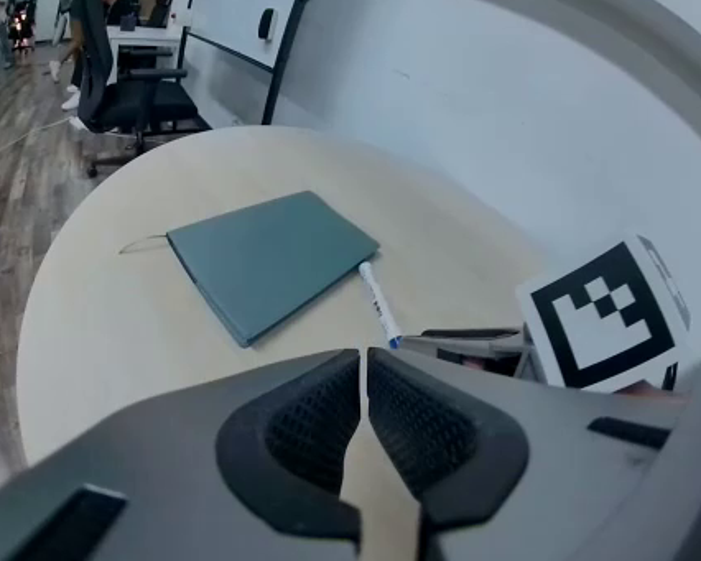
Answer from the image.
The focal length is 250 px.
From the viewpoint of this photo, the spot at pixel (331, 50) is eight hundred four millimetres away.
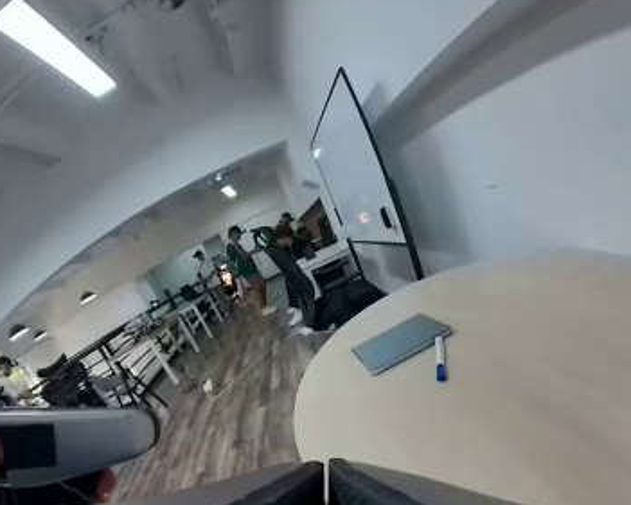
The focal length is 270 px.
From the viewpoint of this photo, the spot at pixel (405, 106) is one thousand four hundred twenty millimetres away.
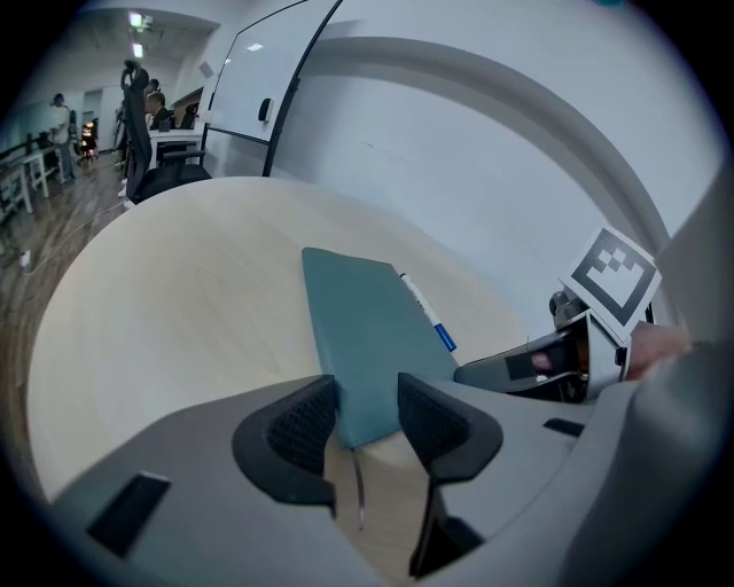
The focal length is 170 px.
From the viewpoint of this photo, the spot at pixel (405, 203) is seven hundred fifty-four millimetres away.
